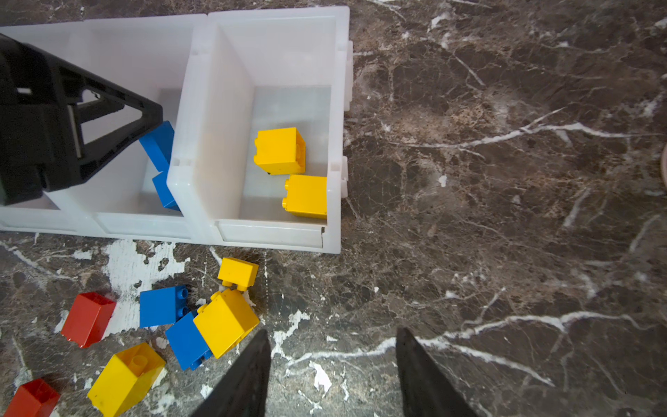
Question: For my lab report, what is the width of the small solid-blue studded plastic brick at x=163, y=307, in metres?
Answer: 0.044 m

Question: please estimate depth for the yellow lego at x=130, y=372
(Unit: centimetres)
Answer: 20.4 cm

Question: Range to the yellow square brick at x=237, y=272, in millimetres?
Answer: 224 mm

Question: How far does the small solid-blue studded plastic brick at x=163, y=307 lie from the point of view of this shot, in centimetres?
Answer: 22.6 cm

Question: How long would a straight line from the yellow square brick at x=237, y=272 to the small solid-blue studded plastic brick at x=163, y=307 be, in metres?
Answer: 0.079 m

